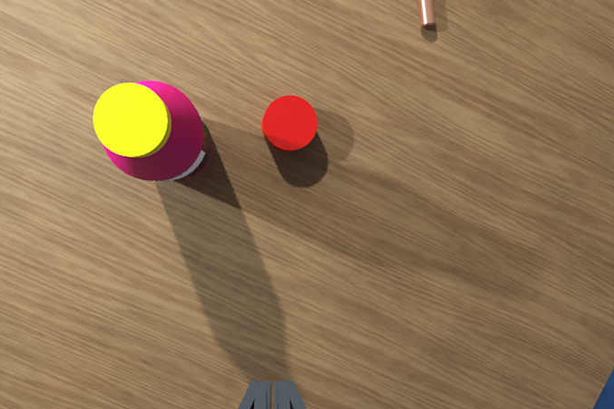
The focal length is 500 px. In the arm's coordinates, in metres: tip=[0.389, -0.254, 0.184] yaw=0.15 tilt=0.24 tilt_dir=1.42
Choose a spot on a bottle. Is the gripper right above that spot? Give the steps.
Bottle: at (149, 128)
Spot straight below the gripper: (247, 238)
Gap right in the image ≈ -0.043 m
Gap up in the image ≈ 0.066 m
Image right, in the arm's axes = (cos(yaw), sin(yaw)) = (cos(0.15), sin(0.15)) = (0.989, 0.149)
Image up, in the arm's axes = (-sin(yaw), cos(yaw)) = (-0.149, 0.989)
Move = gap right × image right + gap up × image up = -0.043 × (0.989, 0.149) + 0.066 × (-0.149, 0.989) = (-0.052, 0.059) m
New position = tip + move = (0.389, -0.254) + (-0.052, 0.059) = (0.337, -0.195) m
Length of the move = √((-0.052)² + 0.059²) = 0.079 m
Lined up (within 0.02 m)? 0.079 ≥ 0.02, so no
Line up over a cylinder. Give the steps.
Cylinder: at (288, 123)
Spot straight below the gripper: (247, 238)
Gap right in the image ≈ 0.029 m
Gap up in the image ≈ 0.083 m
Image right, in the arm's axes = (cos(yaw), sin(yaw)) = (cos(0.15), sin(0.15)) = (0.989, 0.149)
Image up, in the arm's axes = (-sin(yaw), cos(yaw)) = (-0.149, 0.989)
Move = gap right × image right + gap up × image up = 0.029 × (0.989, 0.149) + 0.083 × (-0.149, 0.989) = (0.016, 0.086) m
New position = tip + move = (0.389, -0.254) + (0.016, 0.086) = (0.405, -0.168) m
Length of the move = √(0.016² + 0.086²) = 0.087 m
Lined up before the move (within 0.02 m)? 0.087 ≥ 0.02, so no
